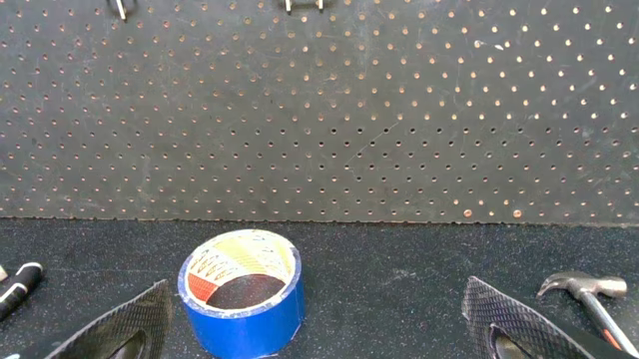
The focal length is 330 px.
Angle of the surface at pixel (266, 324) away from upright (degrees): 3
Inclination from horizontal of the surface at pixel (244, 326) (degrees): 86
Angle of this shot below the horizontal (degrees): 31
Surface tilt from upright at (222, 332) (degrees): 4
